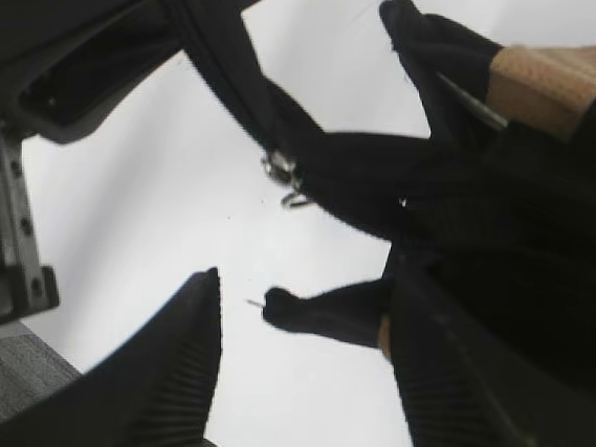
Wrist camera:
Check whether the distance from the camera to the zipper at <224, 64> exceeds 200 millimeters.
A: Yes
B: No
Answer: B
Camera distance of pixel <490, 287>?
A: 52 millimeters
B: 84 millimeters
C: 136 millimeters
Answer: C
Which has the lower depth value, pixel <431, 107> or pixel <89, 271>?
A: pixel <89, 271>
B: pixel <431, 107>
Answer: B
Could you estimate how far pixel <324, 87> is from the camera?
A: 103 millimeters
B: 347 millimeters
C: 189 millimeters
Answer: B
Now determine: pixel <242, 311> or pixel <450, 96>, which is farther from the camera?
A: pixel <450, 96>
B: pixel <242, 311>
Answer: B
camera to pixel <145, 296> distance pls
A: 186 millimeters
B: 39 millimeters
C: 407 millimeters
D: 85 millimeters
Answer: C
